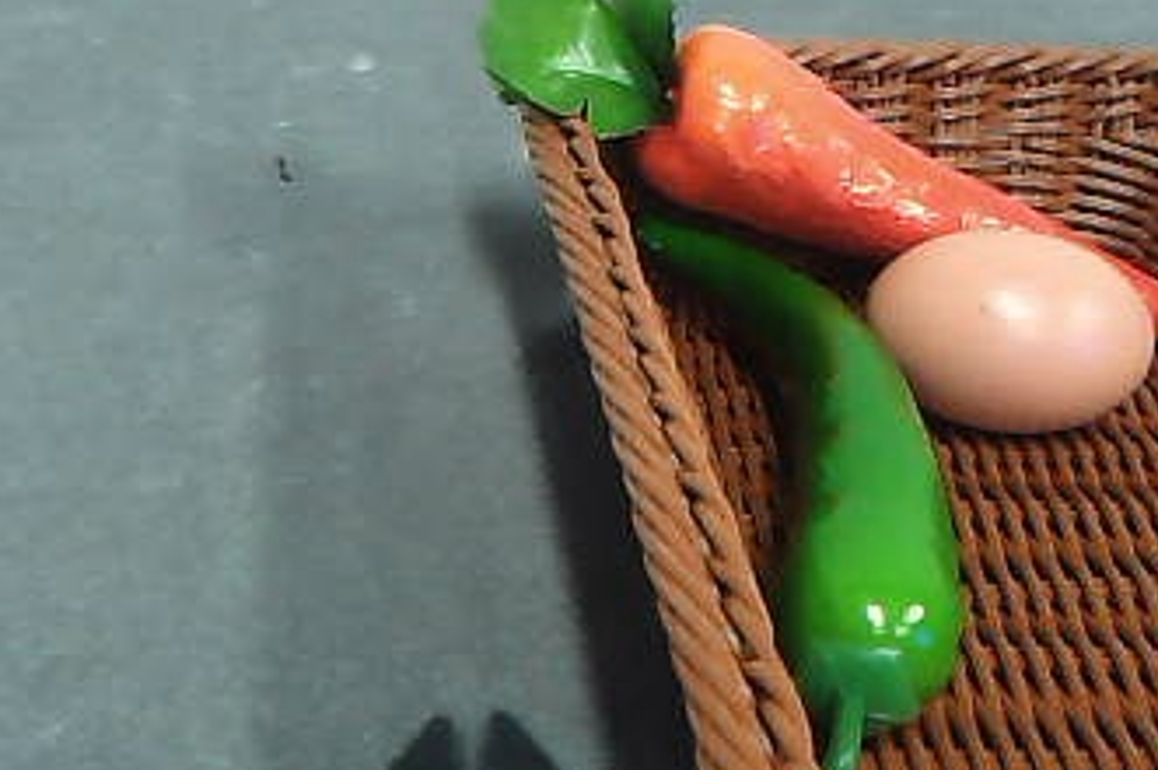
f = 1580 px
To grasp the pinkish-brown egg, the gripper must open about 5.8 centimeters.
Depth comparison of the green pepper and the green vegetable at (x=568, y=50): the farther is the green vegetable.
